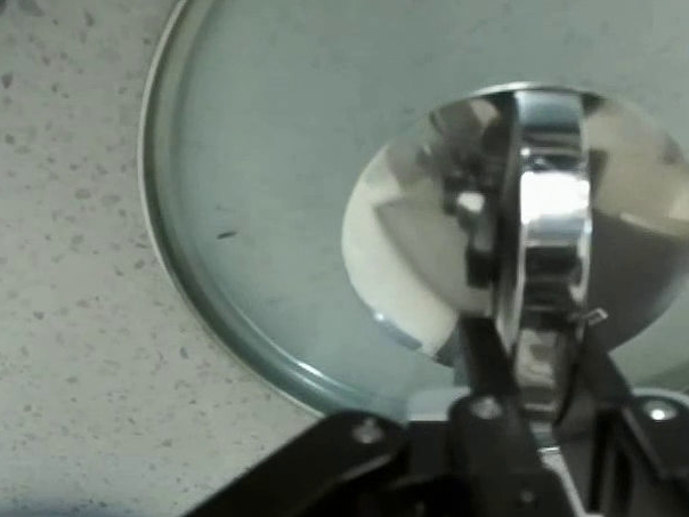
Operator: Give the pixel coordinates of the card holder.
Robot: Card holder not visible.
